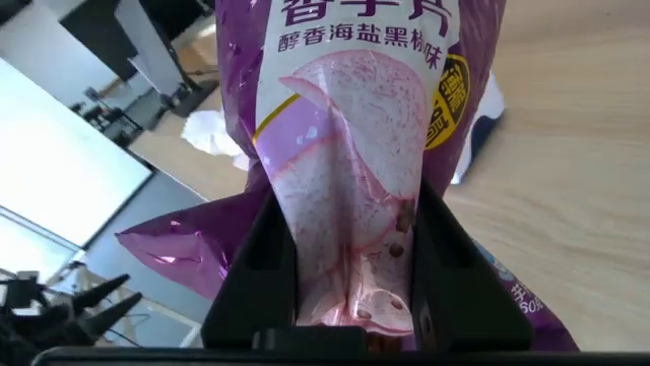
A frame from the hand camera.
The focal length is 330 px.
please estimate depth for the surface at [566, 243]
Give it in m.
0.247 meters
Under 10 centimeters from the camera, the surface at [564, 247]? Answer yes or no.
no
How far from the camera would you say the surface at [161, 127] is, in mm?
1188 millimeters
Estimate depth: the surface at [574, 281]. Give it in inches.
9.0 inches
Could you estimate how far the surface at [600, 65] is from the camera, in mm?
338 millimeters
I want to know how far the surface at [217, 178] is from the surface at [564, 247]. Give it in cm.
53.6 centimeters
